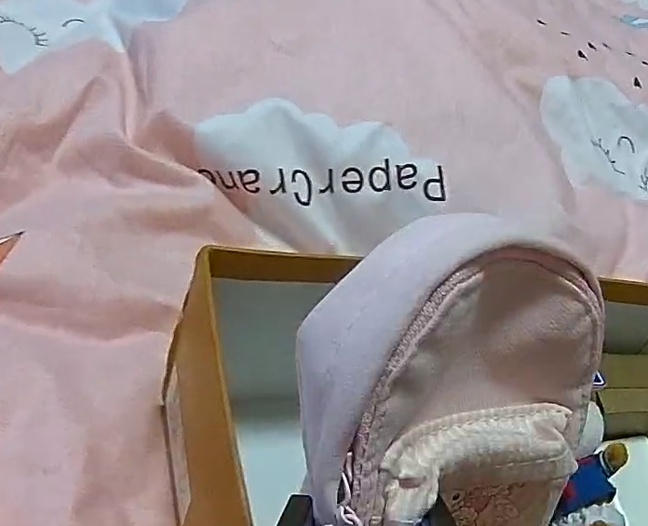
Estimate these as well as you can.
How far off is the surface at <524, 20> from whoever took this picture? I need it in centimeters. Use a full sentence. The camera's distance to the surface at <524, 20> comes out to 60.5 cm.
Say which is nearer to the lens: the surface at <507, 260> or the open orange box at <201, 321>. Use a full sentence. Checking the surface at <507, 260> against the open orange box at <201, 321>, the one with less depth is the surface at <507, 260>.
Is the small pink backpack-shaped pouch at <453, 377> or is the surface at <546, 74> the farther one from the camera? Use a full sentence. Comparing how far the small pink backpack-shaped pouch at <453, 377> and the surface at <546, 74> are from the camera, the farther is the surface at <546, 74>.
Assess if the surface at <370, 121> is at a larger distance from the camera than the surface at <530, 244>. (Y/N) Y
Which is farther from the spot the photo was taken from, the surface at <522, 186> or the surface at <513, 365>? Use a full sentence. When the surface at <522, 186> and the surface at <513, 365> are compared by camera distance, the farther is the surface at <522, 186>.
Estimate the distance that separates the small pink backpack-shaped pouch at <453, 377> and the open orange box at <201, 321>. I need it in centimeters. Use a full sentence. Going straight from the small pink backpack-shaped pouch at <453, 377> to the open orange box at <201, 321> covers 14.1 cm.
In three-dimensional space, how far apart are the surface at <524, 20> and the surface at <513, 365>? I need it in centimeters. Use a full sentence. The surface at <524, 20> and the surface at <513, 365> are 55.3 cm apart.
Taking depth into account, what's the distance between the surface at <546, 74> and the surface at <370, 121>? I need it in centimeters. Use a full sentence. Measured point to point, the surface at <546, 74> and the surface at <370, 121> are 22.0 cm apart.
